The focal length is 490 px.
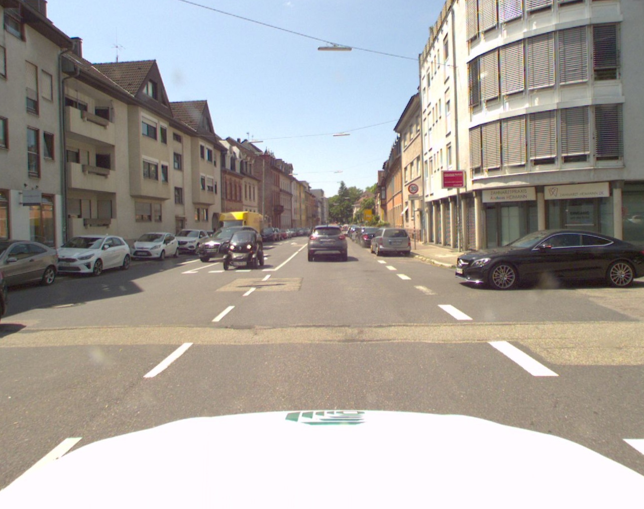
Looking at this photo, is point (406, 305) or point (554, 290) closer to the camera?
point (406, 305)

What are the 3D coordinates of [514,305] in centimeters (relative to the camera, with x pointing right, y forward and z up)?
(356, 917, -91)

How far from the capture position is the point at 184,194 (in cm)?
4038

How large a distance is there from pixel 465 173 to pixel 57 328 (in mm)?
18131

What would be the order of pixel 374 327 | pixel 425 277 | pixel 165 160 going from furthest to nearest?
pixel 165 160, pixel 425 277, pixel 374 327

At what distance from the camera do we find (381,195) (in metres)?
78.2

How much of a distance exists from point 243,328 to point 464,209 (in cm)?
1768

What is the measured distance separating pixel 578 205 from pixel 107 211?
25213 millimetres

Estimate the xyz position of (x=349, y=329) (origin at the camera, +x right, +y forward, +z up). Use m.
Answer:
(0.41, 7.40, -1.10)

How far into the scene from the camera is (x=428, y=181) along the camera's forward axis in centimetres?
3131

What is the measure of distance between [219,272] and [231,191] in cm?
3942

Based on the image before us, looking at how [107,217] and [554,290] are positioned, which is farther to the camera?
[107,217]

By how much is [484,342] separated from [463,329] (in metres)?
0.68

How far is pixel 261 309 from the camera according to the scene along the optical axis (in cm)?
921

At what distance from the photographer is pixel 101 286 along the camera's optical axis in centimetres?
1401

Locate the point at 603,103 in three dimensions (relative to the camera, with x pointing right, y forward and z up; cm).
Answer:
(962, 1650, 514)

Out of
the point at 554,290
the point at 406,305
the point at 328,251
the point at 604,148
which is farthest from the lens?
the point at 328,251

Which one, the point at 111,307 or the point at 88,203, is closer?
the point at 111,307

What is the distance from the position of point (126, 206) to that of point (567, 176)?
969 inches

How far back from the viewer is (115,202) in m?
28.9

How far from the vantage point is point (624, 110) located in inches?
651

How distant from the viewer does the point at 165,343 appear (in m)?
6.56

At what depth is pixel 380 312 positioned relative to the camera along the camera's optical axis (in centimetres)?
865
